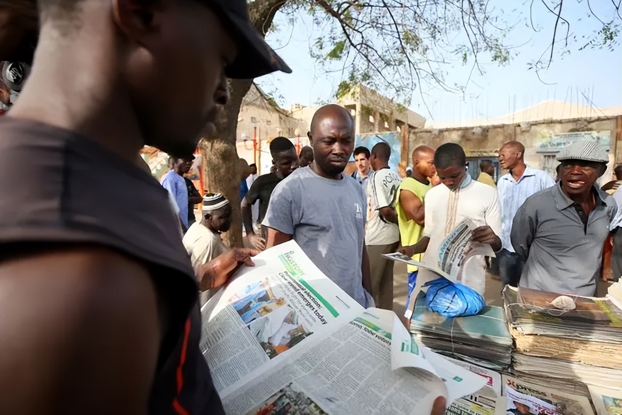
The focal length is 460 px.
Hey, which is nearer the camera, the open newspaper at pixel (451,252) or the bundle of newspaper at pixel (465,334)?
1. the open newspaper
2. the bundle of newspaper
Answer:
2. the bundle of newspaper
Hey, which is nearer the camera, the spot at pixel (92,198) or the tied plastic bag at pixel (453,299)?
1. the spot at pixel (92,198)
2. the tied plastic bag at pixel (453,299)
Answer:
1. the spot at pixel (92,198)
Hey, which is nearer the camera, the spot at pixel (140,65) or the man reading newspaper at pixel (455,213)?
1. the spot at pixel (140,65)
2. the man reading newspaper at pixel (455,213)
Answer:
1. the spot at pixel (140,65)
